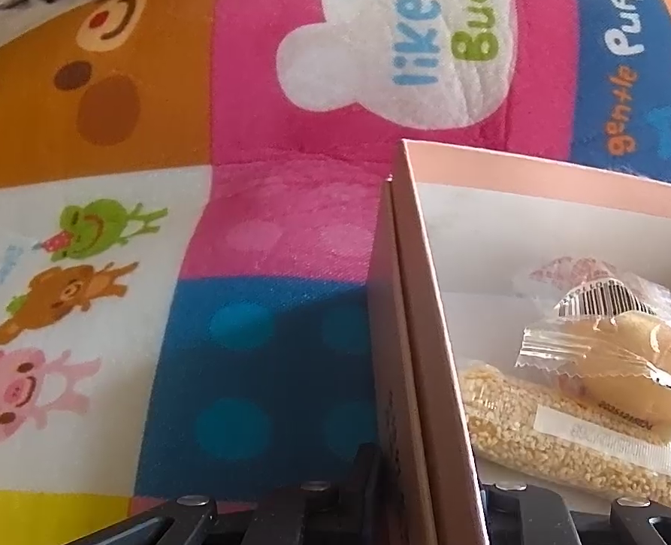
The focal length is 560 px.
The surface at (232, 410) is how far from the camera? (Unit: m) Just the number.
0.174
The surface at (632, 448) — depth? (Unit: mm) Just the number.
146
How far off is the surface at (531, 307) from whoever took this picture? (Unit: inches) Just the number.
8.3
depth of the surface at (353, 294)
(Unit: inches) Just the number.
8.5
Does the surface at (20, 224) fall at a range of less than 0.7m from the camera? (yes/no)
yes
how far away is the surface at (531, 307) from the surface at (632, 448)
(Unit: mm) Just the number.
76
